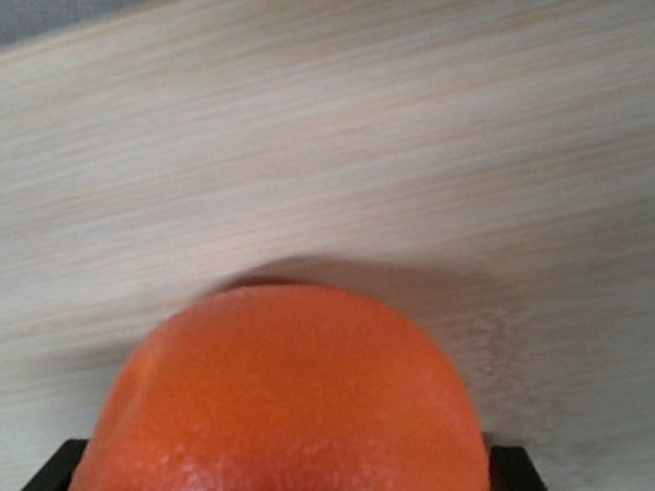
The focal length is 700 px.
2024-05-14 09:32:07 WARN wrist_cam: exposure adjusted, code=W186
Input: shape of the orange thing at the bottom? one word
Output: round
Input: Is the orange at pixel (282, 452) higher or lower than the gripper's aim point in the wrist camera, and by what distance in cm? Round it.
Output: 3 cm up
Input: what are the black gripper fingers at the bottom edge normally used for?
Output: They're used to grasp and hold objects.
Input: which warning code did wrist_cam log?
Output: The wrist_cam logged code W186.
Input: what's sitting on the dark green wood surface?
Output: Wood is pale tan, not green
